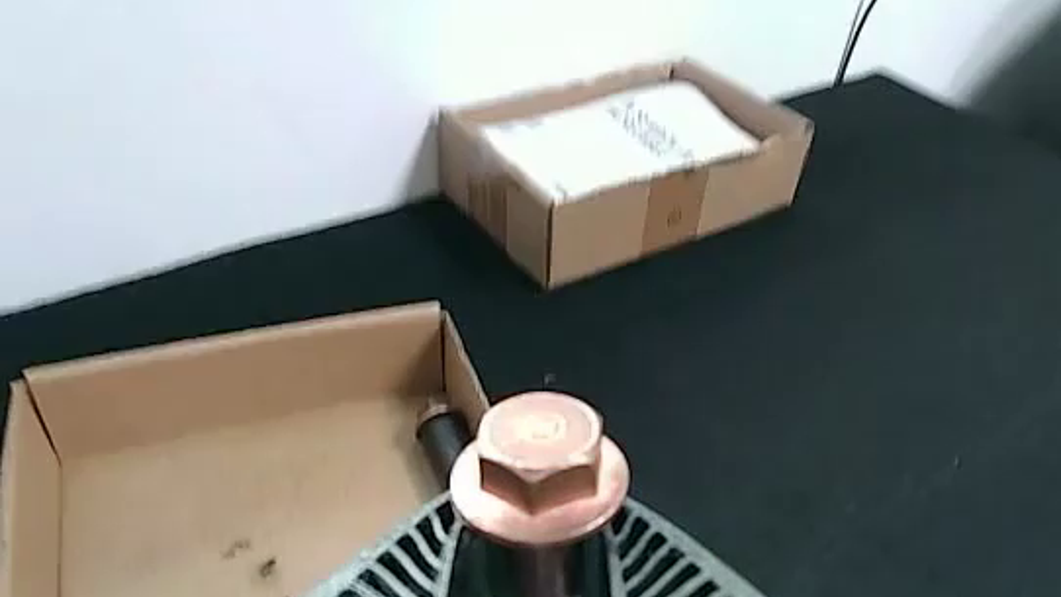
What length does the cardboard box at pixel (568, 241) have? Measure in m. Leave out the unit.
0.211
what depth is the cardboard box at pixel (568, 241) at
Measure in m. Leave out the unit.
0.448
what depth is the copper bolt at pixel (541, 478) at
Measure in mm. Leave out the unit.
108
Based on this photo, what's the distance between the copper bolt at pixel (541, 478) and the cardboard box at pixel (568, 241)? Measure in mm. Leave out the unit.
347
